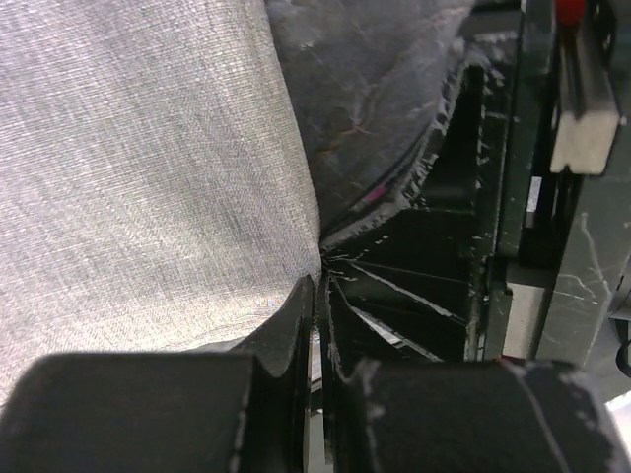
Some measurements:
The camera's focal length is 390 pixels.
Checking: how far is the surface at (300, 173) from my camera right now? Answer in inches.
Depth: 6.0 in.
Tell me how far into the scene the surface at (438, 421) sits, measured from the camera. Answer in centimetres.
Looks like 3.1 cm.
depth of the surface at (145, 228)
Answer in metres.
Roughly 0.147 m.
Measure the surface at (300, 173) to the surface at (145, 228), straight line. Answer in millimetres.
63 mm or so.
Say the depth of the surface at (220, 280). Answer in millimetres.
About 163 mm from the camera.
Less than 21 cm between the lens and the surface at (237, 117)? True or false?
True
